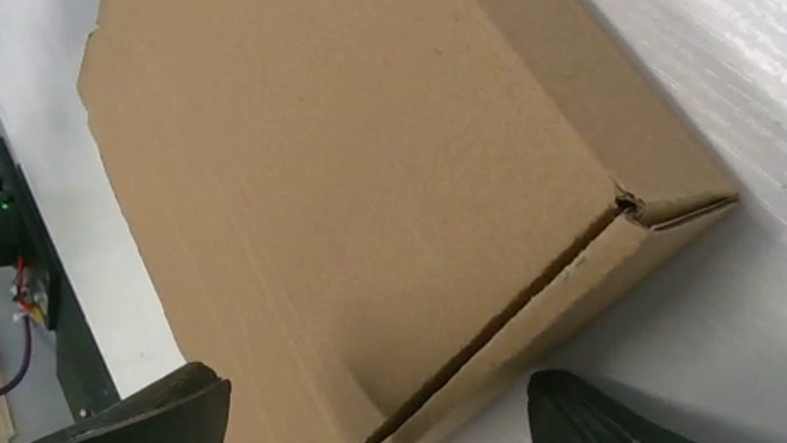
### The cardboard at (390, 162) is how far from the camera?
The cardboard sits about 137mm away.

